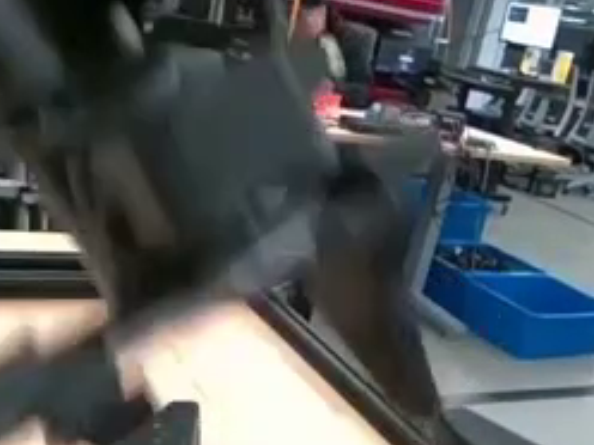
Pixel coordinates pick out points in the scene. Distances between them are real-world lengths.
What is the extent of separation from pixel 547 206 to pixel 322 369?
518.9cm

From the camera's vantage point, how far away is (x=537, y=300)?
11.264 feet

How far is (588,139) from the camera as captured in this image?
5640mm

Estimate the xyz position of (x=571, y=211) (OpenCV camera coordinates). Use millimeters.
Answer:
(1878, -59, 5543)

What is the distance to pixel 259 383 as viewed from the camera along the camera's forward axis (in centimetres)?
62.9

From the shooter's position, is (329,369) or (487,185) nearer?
(329,369)

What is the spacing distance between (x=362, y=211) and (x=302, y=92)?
6.1 cm

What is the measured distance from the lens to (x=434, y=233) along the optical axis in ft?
11.35

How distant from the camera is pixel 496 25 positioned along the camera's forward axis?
5.68 m

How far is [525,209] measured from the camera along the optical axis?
550.6cm

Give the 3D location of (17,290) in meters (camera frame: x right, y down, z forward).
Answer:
(-0.255, 0.062, 0.683)

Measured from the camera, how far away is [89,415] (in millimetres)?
200

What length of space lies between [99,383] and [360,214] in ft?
0.32

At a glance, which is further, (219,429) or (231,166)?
(219,429)

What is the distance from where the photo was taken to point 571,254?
472.5 centimetres

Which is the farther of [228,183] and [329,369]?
[329,369]

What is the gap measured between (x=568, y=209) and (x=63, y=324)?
531.7 centimetres

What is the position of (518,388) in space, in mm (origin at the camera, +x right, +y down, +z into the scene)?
(794, 606, 2820)

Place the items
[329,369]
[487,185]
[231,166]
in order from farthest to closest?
[487,185], [329,369], [231,166]

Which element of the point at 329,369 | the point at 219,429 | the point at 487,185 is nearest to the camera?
the point at 219,429

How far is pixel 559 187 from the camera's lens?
230.87 inches

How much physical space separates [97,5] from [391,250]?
4.51 inches

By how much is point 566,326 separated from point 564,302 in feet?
0.79
